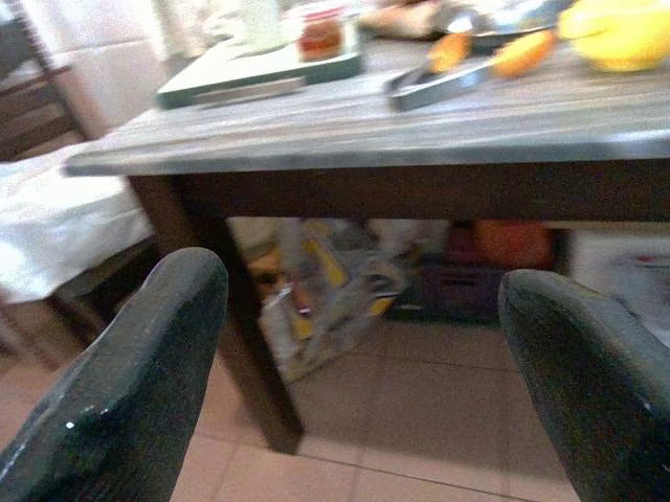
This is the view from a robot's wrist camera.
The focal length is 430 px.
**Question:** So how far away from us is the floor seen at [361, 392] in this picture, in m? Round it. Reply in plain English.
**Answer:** The distance between the lens and the floor seen at [361, 392] is 0.94 metres.

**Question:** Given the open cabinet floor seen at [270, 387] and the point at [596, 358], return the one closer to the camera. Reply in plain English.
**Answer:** I don't see the open cabinet floor anywhere in the frame.

